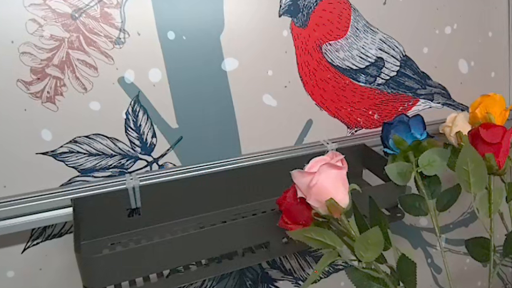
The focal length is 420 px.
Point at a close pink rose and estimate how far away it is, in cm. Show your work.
Pixel: (320, 182)
Edges: (301, 195), (346, 176)
Size in the image = sqrt((346 - 301)^2 + (195 - 176)^2) = 49 px
True size: about 4.8 cm
Distance = focal length * true size / size in the image = 420 * 4.8 / 49 = 41.1 cm
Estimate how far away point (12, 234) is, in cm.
51.0
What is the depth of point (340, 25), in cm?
68.5
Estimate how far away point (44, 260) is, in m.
0.529
